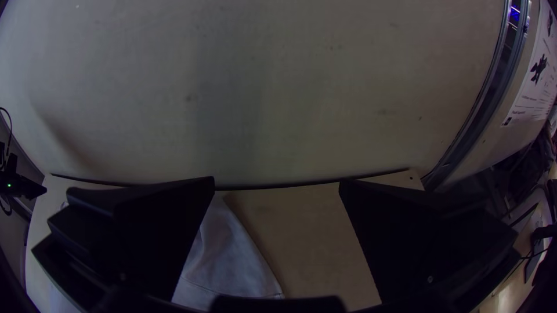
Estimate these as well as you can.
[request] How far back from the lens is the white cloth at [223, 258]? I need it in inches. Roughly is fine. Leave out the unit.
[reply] 10
